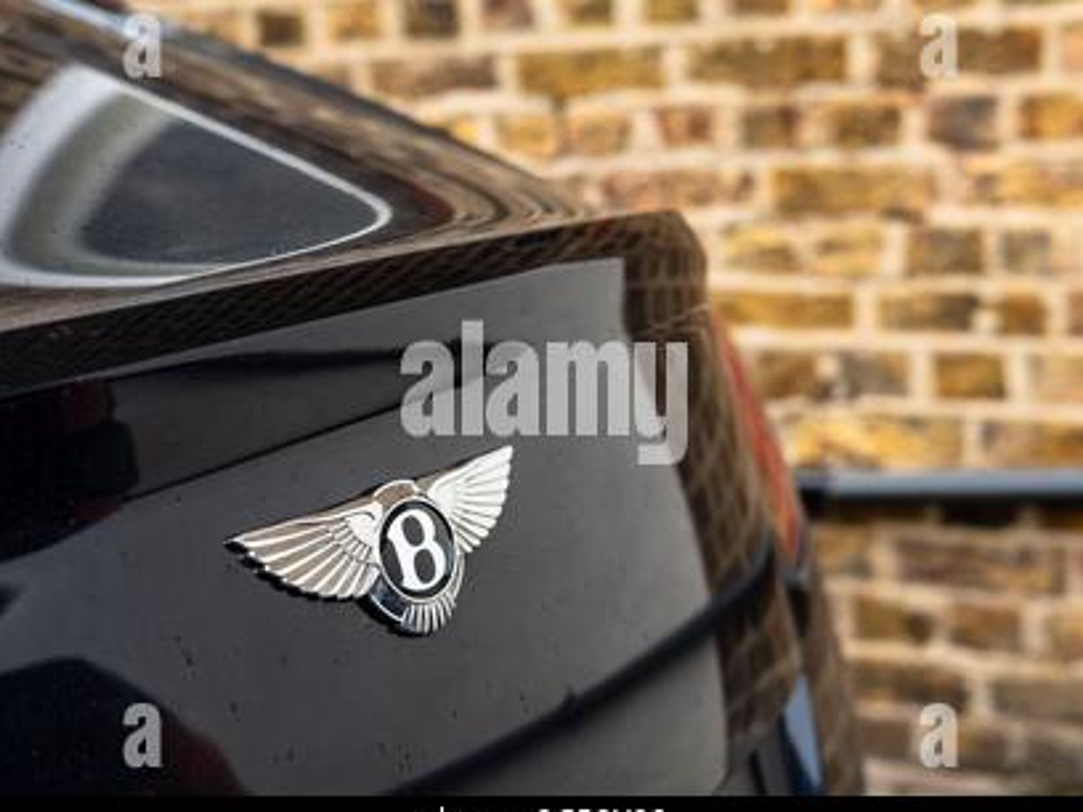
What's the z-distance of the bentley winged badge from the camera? 144 cm.
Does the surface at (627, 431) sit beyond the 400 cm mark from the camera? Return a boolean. False
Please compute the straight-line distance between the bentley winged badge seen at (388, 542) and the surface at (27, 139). 36 cm.
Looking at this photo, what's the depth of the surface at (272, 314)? 143 cm.
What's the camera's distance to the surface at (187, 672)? 137 cm.
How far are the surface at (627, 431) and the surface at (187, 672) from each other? 36 cm.
